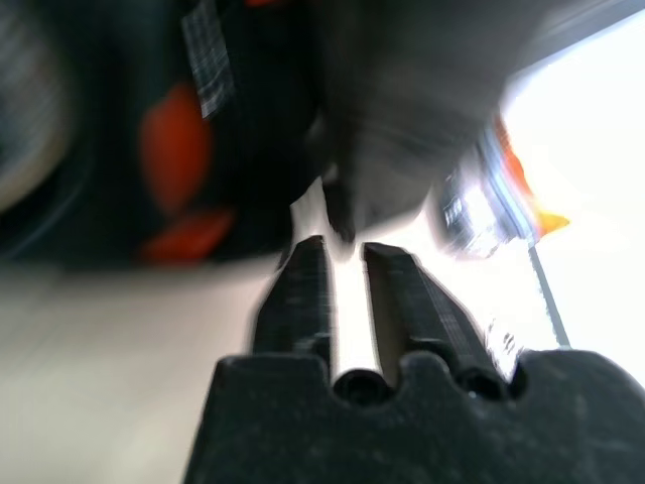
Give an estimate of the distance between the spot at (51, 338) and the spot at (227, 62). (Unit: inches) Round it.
approx 4 inches
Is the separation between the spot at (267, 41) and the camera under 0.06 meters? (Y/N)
N
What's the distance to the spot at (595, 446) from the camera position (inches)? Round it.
The depth is 2 inches.
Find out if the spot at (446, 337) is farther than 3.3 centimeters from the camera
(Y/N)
Y
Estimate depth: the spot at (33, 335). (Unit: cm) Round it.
Estimated at 10 centimeters.
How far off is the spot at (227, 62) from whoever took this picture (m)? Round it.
It's about 0.13 meters away.
